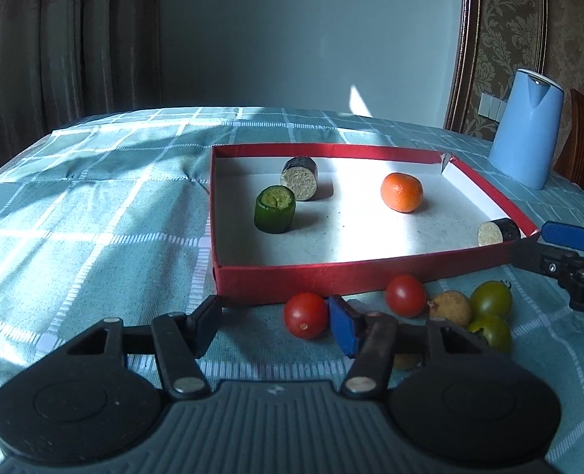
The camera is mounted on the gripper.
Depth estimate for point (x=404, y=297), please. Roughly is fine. 165 mm
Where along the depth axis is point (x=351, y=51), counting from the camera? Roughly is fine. 931 mm
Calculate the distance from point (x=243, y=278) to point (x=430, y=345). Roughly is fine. 103 mm
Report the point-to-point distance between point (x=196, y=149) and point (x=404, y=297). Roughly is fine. 313 mm
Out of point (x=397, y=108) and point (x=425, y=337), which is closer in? point (x=425, y=337)
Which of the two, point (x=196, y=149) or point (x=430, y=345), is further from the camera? point (x=196, y=149)
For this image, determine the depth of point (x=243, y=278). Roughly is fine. 153 mm
